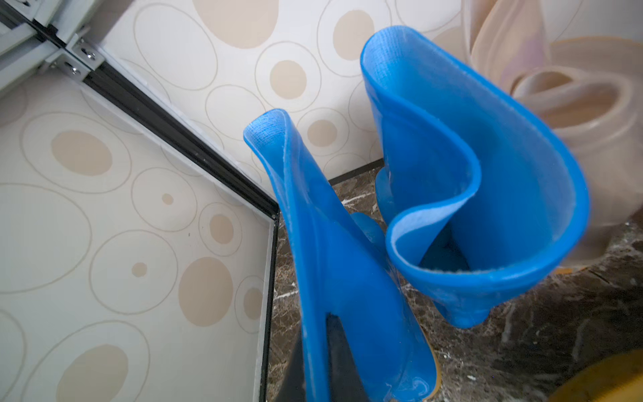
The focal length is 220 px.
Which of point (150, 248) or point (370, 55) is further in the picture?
point (150, 248)

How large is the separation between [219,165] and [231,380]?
14.11 inches

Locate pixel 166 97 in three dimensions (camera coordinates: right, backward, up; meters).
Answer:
(-0.252, -0.370, 0.159)

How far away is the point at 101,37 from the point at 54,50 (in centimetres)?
5.4

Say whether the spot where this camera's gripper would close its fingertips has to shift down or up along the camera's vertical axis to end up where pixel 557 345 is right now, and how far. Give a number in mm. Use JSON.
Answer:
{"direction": "down", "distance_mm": 86}

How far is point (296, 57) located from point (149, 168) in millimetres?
285

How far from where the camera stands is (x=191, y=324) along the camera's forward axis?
13.62 inches

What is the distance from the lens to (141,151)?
361 mm

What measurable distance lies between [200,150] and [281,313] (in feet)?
1.040

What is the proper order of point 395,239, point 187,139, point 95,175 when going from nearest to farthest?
1. point 395,239
2. point 95,175
3. point 187,139

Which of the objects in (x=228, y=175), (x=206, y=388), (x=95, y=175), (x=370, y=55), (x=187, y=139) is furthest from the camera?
(x=228, y=175)

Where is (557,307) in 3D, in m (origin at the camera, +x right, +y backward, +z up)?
(0.253, -0.237, -0.106)

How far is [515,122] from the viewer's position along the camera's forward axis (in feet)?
0.255

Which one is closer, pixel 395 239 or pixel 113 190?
pixel 395 239

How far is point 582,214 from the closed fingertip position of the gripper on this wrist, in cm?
9.0

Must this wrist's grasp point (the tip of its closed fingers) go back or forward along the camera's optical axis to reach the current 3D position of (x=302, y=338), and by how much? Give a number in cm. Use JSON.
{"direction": "back", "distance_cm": 2.3}

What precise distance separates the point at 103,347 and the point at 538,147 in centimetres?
40.4

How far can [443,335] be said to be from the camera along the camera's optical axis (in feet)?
0.898

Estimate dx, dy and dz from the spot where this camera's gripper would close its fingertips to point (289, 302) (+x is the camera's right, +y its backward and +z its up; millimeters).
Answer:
(-53, -310, -122)

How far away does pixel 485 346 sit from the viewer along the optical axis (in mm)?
251

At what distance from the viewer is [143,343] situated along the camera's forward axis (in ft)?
0.944

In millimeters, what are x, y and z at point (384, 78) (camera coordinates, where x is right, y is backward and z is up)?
(41, -139, 71)

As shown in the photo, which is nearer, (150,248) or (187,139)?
(150,248)

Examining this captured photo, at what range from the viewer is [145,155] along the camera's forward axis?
36.4 centimetres

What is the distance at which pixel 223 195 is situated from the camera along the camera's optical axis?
0.485 meters

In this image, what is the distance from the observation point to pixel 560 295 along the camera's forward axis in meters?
0.240

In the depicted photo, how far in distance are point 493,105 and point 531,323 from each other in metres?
0.276
